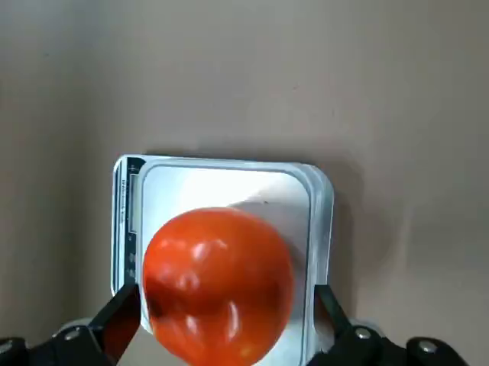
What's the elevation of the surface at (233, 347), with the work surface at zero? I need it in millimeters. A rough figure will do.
93
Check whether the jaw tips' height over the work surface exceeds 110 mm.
no
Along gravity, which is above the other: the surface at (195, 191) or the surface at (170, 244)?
surface at (170, 244)
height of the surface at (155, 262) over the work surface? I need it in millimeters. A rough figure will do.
101
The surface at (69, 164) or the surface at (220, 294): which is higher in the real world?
surface at (220, 294)
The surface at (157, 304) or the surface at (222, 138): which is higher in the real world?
surface at (157, 304)
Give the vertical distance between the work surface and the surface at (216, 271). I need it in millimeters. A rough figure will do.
96
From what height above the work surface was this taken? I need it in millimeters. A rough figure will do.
209
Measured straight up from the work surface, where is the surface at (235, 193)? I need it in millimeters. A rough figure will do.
37
